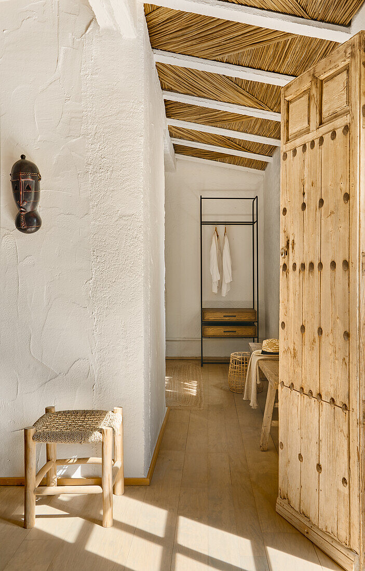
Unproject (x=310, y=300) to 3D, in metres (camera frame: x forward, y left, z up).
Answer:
(1.99, -0.58, -0.07)

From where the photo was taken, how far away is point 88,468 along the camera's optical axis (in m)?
2.54

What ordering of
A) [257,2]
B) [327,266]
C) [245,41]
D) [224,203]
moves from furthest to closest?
[224,203], [245,41], [257,2], [327,266]

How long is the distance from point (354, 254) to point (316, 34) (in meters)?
1.39

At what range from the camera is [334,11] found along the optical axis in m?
2.23

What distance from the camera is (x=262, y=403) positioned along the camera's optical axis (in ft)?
13.5

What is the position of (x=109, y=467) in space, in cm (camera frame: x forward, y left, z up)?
(209, 35, -88)

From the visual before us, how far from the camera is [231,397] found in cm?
431

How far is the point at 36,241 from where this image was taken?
250cm

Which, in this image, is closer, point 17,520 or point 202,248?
point 17,520

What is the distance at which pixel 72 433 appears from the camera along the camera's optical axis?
207 centimetres

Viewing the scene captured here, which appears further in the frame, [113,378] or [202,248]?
[202,248]

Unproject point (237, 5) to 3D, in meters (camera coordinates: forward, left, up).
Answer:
(2.27, -0.28, 1.46)

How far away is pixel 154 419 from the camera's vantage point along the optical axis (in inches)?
117

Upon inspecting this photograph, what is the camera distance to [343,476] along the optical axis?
1.79 m

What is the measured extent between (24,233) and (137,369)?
1.02 m

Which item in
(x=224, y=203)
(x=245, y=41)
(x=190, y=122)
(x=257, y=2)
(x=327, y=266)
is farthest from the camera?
(x=224, y=203)

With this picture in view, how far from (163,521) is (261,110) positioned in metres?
3.14

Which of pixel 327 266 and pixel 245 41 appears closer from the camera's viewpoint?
pixel 327 266

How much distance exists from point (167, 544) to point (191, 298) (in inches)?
168

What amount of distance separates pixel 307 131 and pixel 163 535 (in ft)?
6.47

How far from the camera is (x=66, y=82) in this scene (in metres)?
2.47

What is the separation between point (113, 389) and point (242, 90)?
7.88 ft
